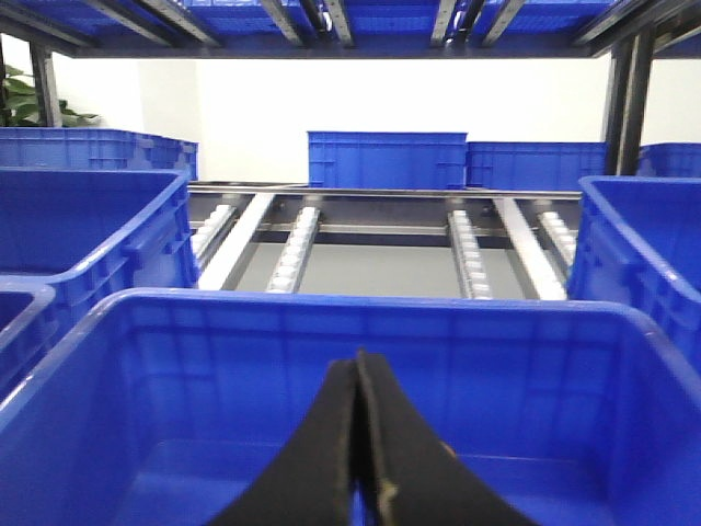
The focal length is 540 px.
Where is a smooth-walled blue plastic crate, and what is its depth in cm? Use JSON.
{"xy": [346, 159], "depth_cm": 137.4}
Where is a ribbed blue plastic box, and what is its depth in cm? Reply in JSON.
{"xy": [95, 148], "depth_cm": 140.1}
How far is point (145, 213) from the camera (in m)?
0.594
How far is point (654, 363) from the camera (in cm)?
36.9
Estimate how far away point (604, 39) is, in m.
1.641
